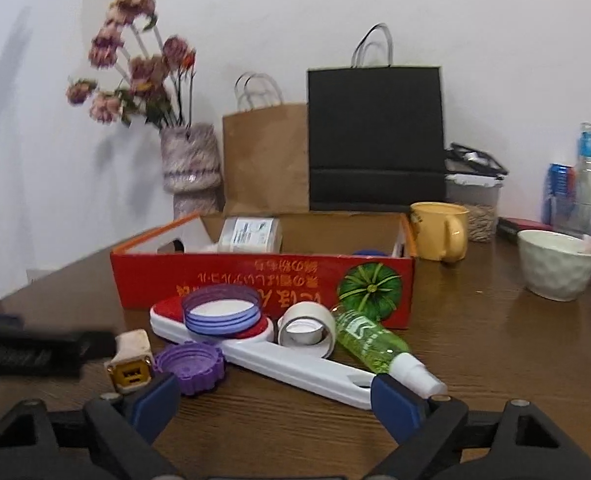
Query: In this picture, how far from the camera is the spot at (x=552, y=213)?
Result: around 0.586 meters
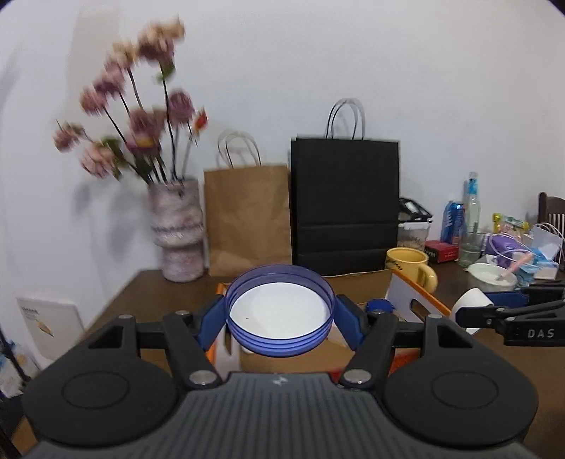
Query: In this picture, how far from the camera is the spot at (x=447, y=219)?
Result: around 0.720 meters
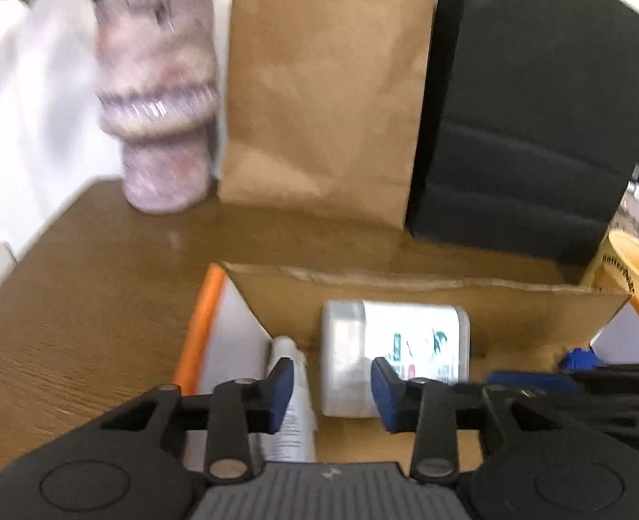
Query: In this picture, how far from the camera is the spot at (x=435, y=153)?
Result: around 0.312 meters
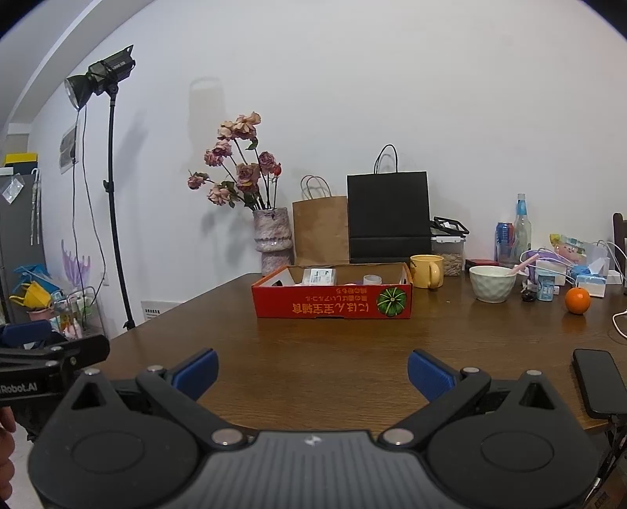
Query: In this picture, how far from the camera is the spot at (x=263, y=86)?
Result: around 0.971 meters
